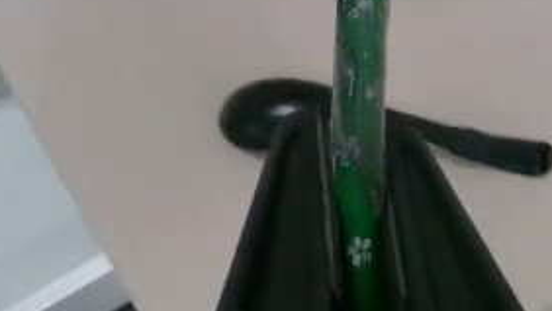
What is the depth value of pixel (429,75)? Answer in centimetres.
38.5
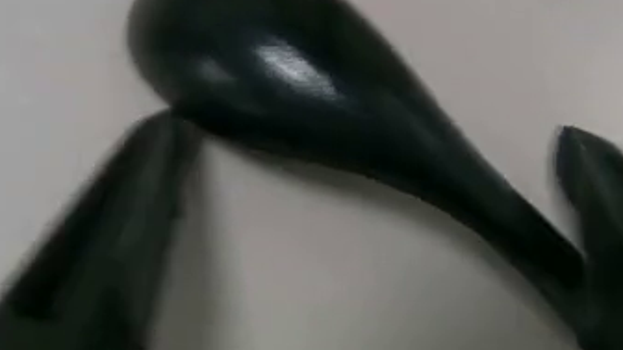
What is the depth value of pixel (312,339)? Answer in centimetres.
15.2
